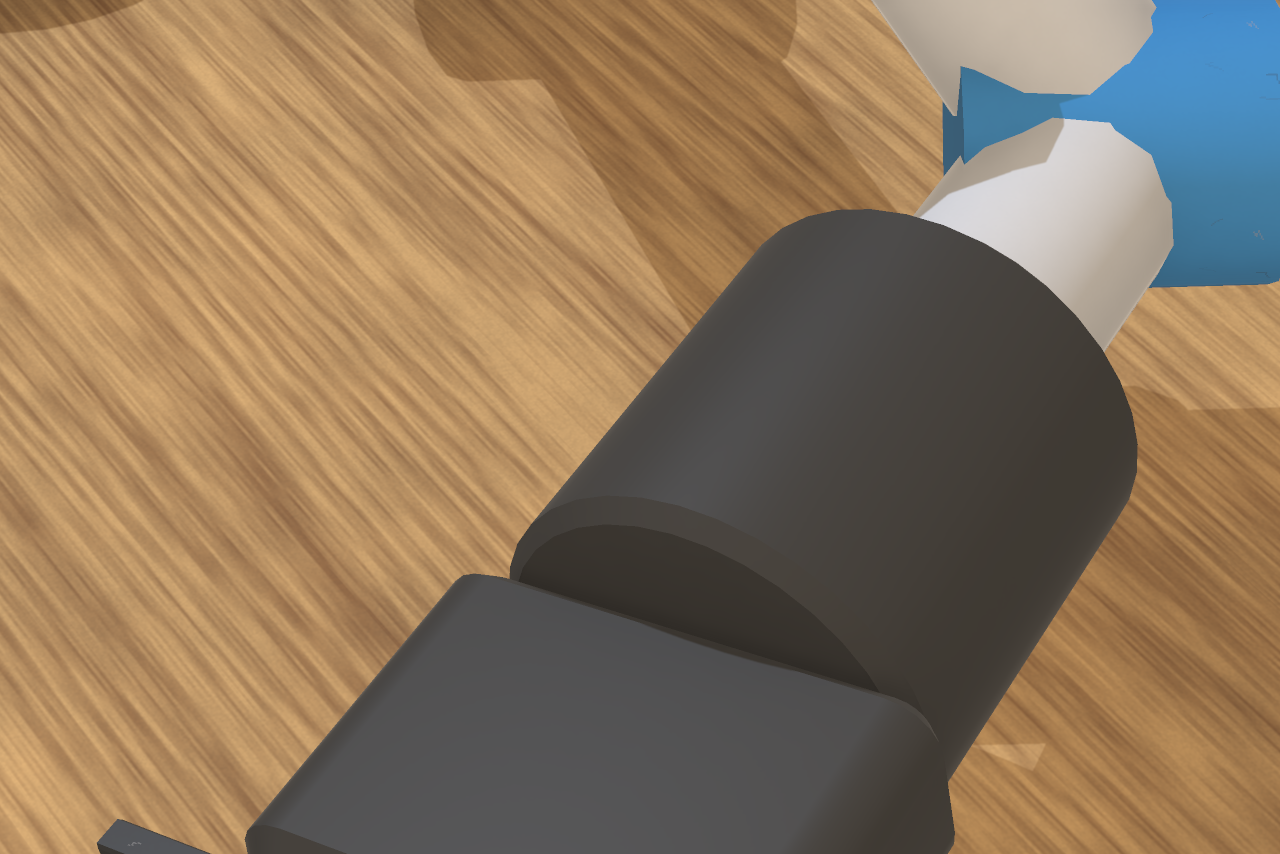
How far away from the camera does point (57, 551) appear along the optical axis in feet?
1.914

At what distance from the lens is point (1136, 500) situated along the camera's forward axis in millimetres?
580

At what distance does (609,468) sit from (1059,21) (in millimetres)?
127

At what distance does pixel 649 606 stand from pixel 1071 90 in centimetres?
13.3

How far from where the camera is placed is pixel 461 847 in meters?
0.415

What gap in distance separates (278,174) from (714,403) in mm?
222

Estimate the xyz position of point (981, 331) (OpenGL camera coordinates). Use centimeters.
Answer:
(5.3, 1.5, -45.8)

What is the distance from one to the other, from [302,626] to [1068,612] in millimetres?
146

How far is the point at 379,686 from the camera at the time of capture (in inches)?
17.43

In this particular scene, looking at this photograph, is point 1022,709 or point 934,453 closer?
point 934,453

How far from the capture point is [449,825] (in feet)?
1.373

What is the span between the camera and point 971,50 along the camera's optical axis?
516mm

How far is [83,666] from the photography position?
56.6cm

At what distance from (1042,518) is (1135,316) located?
16.2 centimetres

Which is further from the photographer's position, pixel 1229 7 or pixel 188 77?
pixel 188 77

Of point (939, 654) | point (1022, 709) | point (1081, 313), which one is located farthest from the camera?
point (1022, 709)

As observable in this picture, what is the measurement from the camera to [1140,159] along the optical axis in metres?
0.514

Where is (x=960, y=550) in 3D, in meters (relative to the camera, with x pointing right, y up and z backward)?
(0.047, -0.018, -0.440)

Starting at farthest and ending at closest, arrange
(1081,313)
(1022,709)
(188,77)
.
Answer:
(188,77) > (1022,709) > (1081,313)

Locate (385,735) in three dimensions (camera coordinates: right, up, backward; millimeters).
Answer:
(-37, -45, -434)

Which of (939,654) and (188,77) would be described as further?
(188,77)

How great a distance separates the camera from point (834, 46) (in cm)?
66.1

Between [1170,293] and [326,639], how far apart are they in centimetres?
18.7
